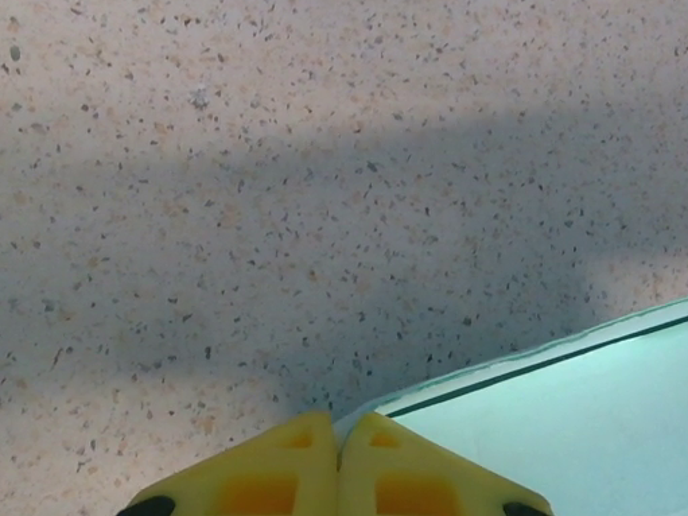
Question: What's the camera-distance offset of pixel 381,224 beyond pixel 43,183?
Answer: About 3.7 centimeters.

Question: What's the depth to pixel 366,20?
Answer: About 22.5 centimeters.

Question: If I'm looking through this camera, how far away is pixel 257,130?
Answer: About 20.2 centimeters.

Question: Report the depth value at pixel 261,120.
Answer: About 20.3 centimeters.

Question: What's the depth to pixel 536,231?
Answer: About 23.5 centimeters.

